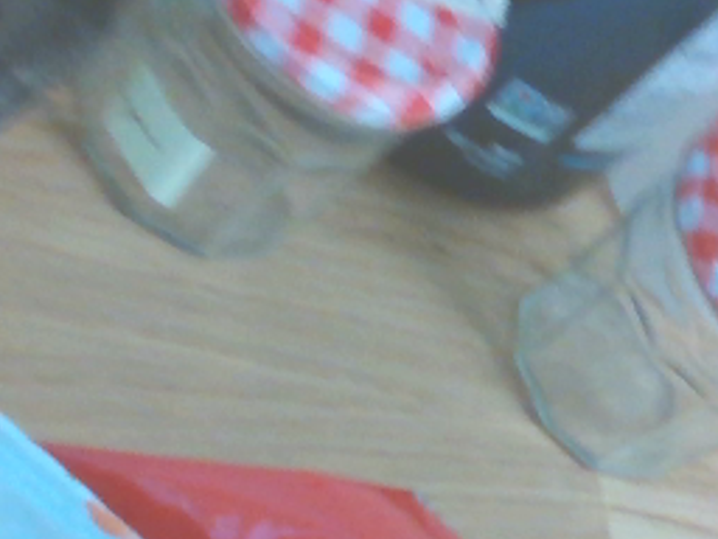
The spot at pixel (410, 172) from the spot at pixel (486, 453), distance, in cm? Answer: 9.3 centimetres
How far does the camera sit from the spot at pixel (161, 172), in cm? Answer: 45.4 centimetres
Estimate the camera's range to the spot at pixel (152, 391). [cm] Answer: 45.4 centimetres
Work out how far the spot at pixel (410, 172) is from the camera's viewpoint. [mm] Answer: 542 millimetres
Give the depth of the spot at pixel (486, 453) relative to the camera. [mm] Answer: 513 millimetres
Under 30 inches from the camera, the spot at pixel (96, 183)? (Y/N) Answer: Y
